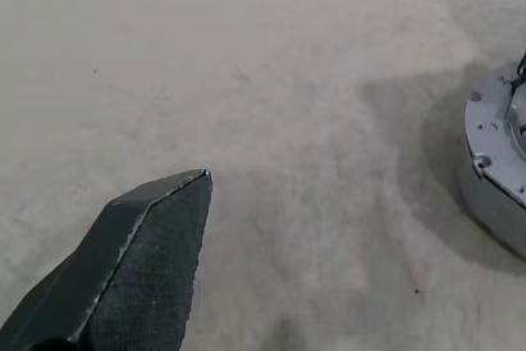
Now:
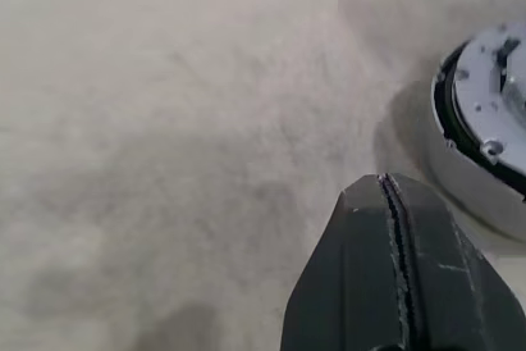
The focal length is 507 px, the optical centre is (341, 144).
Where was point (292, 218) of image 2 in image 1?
[333, 224]
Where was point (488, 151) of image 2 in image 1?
moved
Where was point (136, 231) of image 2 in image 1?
hidden
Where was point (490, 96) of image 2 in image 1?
moved
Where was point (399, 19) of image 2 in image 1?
[445, 59]
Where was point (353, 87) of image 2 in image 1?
[398, 115]
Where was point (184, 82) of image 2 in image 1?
[247, 97]
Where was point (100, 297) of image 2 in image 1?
hidden
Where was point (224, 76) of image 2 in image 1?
[282, 95]
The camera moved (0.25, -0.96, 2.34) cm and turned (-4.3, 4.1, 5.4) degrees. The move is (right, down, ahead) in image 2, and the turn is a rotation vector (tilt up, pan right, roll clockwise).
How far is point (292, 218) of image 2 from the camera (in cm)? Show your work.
Same point in image 1: (333, 224)
Lens distortion: small
With the camera's turn undone = (333, 224) rotated by (4.3, -4.1, -5.4) degrees = (303, 188)
Disparity in y = 188 - 218 = -30 px
Pixels from centre = 188 - 144 = 44 px
Depth = (focal length * move down - pixels from centre * move ahead) / disparity = (507 * (-0.96) - 44 * 2.34) / (-30) = (-486.72 - 102.96) / (-30) = -589.68 / (-30) = 19.7 cm
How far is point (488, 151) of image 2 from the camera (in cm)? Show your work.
Same point in image 1: it moved, so can't triangulate
Depth by eye ~ 17.0 cm
